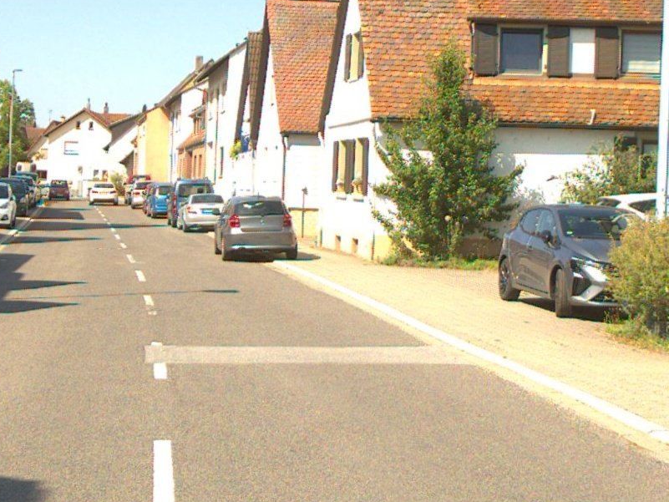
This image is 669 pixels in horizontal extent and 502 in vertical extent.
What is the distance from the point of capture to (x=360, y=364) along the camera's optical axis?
12.9 m

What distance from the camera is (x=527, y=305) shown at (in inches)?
762

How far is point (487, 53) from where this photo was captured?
31.3 meters

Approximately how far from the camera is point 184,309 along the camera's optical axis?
60.9ft

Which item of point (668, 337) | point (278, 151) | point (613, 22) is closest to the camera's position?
point (668, 337)

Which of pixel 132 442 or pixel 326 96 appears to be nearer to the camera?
pixel 132 442

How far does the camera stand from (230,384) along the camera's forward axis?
11.3m

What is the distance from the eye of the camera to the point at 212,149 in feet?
235

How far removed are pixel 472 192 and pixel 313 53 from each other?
17.7 meters

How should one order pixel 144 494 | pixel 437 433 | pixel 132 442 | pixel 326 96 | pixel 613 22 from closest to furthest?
pixel 144 494, pixel 132 442, pixel 437 433, pixel 613 22, pixel 326 96

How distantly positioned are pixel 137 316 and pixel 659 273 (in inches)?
260

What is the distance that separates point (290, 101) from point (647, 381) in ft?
111

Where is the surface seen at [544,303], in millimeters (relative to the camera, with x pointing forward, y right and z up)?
(19659, 3027, -721)

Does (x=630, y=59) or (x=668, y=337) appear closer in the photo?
(x=668, y=337)

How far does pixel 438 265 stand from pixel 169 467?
70.5 feet

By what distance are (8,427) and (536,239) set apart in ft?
37.9

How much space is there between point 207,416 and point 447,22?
77.5 feet

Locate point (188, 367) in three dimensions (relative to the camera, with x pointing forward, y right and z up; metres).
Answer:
(12.55, -1.36, -1.03)

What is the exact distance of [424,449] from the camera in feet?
28.1

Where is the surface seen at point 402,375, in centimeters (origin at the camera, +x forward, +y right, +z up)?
(1211, 61, -106)

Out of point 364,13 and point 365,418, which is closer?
point 365,418

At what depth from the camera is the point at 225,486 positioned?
734 centimetres

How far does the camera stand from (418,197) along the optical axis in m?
30.2
